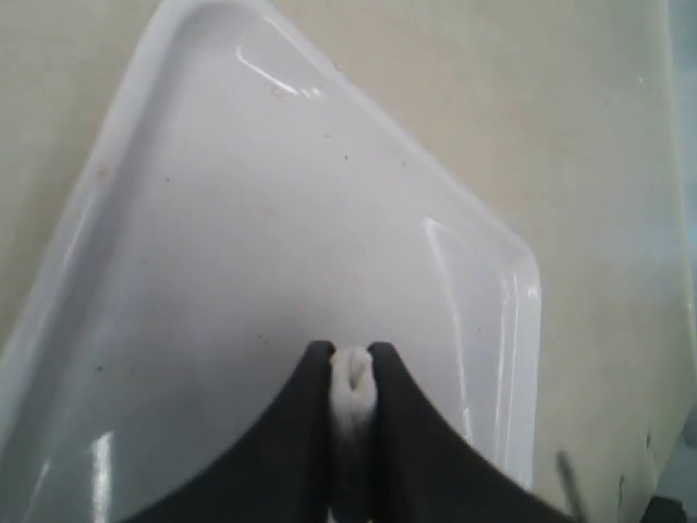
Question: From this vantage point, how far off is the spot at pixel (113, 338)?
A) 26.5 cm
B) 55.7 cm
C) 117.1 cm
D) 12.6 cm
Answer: D

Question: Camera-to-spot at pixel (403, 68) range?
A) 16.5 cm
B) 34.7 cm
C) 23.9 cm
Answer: C

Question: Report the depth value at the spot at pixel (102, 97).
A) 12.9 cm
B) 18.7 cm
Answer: A

